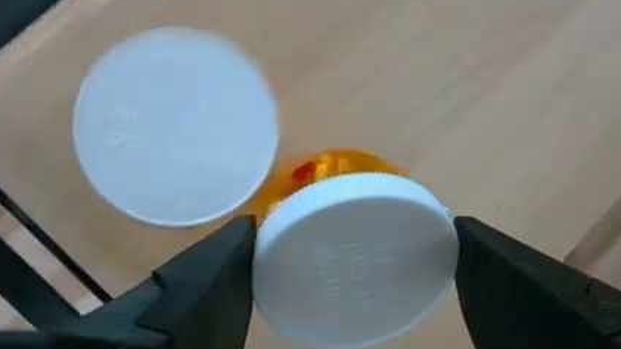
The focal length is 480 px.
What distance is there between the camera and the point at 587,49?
204 millimetres

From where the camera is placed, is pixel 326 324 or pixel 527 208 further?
pixel 527 208

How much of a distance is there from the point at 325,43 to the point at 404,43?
33 millimetres

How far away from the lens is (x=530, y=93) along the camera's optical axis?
7.84 inches

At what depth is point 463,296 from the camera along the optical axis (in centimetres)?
9.8

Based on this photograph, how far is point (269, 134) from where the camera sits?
0.361ft

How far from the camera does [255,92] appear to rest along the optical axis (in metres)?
0.11

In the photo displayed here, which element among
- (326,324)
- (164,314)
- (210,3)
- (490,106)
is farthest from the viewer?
(490,106)

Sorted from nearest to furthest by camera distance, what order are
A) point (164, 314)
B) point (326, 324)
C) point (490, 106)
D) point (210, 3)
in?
point (164, 314) → point (326, 324) → point (210, 3) → point (490, 106)

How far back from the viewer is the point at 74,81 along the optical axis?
164 millimetres

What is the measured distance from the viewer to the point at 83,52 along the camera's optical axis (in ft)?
0.54

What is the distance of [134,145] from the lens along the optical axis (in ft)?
0.34

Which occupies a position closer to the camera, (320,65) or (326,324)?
(326,324)

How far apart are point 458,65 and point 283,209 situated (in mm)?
126

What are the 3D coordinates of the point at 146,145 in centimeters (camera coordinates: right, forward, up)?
(-3.6, 10.5, 0.6)

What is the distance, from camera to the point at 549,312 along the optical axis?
0.07 m

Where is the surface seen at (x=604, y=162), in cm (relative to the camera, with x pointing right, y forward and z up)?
(13.0, 20.8, 0.5)

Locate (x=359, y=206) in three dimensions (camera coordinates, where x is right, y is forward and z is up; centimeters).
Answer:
(0.9, 9.3, -0.6)

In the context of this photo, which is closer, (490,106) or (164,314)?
(164,314)

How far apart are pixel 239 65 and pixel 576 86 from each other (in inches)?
6.42

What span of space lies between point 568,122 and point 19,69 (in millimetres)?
215

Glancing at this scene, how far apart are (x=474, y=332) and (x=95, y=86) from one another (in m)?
0.09

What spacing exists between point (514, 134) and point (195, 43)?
0.476 ft
